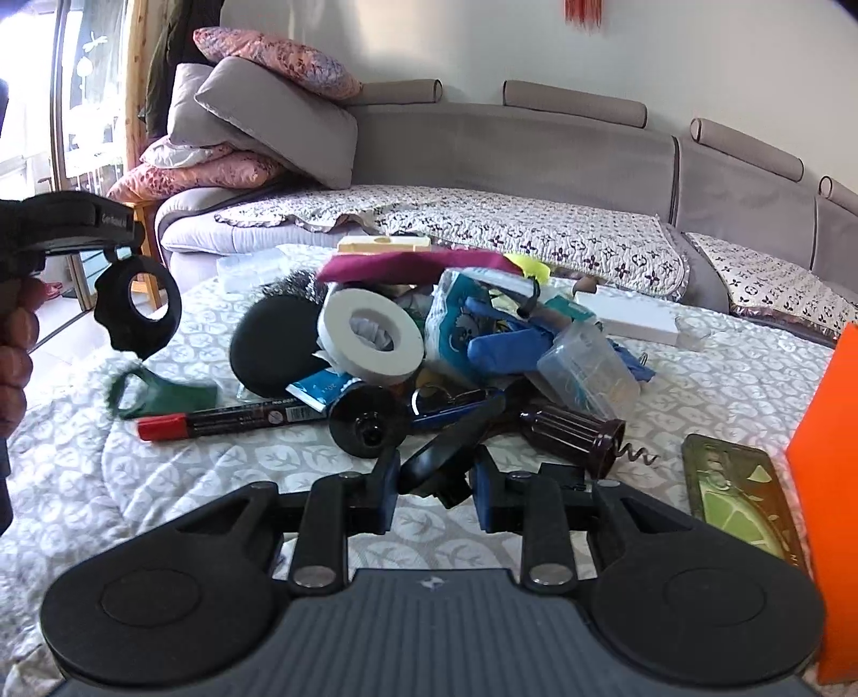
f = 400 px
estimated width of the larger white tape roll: 5cm
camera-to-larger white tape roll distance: 17cm
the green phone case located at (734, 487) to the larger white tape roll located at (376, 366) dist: 18cm
